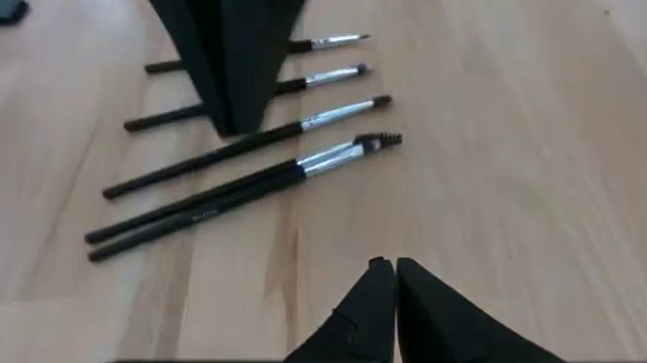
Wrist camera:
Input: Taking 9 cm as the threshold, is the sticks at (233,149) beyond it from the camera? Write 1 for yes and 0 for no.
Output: 1
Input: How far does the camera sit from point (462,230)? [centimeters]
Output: 17.6 cm
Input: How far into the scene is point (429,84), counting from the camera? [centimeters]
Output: 23.3 cm
